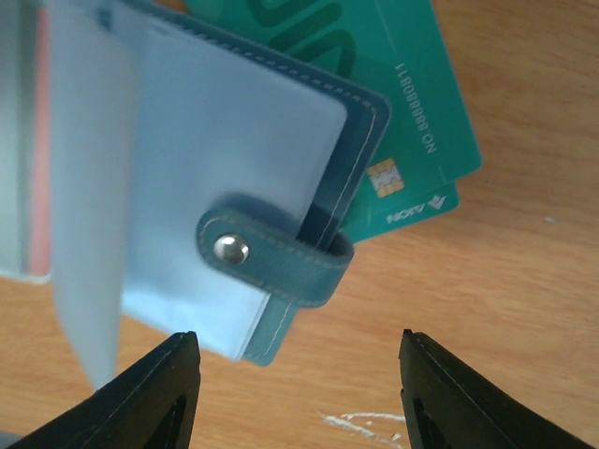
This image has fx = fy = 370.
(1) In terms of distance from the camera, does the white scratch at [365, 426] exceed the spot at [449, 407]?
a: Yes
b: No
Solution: a
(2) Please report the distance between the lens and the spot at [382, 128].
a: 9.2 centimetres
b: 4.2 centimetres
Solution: a
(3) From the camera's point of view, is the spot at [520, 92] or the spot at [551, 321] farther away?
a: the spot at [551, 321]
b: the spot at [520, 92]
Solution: a
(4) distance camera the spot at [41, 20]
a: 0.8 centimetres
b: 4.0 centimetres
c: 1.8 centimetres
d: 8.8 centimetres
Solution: d
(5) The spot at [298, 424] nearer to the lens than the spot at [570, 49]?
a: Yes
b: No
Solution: b
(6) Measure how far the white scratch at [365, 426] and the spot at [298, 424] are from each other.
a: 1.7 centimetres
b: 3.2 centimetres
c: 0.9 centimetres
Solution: b
